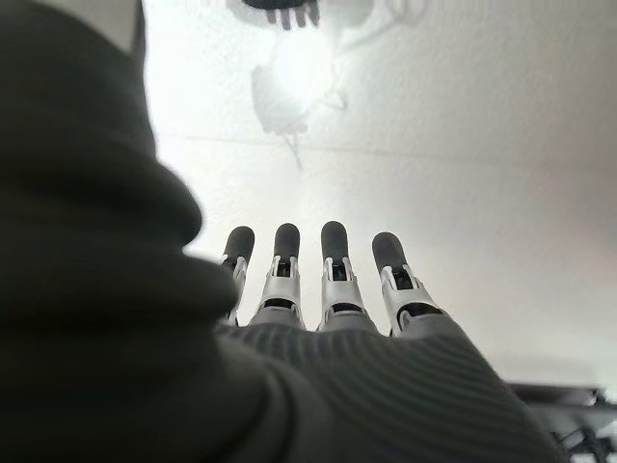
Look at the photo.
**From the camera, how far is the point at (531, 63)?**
43.9 cm.

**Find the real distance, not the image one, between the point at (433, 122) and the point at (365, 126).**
11.6 cm.

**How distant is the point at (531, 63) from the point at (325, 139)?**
33.6 cm.

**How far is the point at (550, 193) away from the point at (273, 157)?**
55.6 cm.

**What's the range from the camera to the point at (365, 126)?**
52.1 cm.

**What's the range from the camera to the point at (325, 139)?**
54.3 cm.

